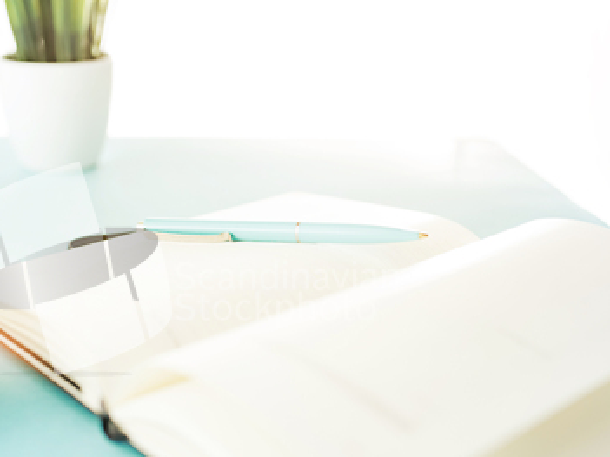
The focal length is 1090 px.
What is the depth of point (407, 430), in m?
0.31
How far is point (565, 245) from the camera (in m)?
0.41
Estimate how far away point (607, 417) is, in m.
0.37
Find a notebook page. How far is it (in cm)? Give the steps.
Location: (211, 287)
Edge pixels: (18, 339), (466, 230)
Size in pixels = √((466 − 18)² + (339 − 230)²) = 461 px
Real size ≈ 17.5 cm
Depth = focal length × real size ÷ size in pixels = 1090 × 17.5 ÷ 461 = 41.4 cm
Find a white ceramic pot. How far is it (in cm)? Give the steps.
Location: (56, 110)
Edge pixels: (47, 167), (65, 63)
Size in pixels = √((65 − 47)² + (167 − 63)²) = 106 px
Real size ≈ 6.8 cm
Depth = focal length × real size ÷ size in pixels = 1090 × 6.8 ÷ 106 = 69.9 cm
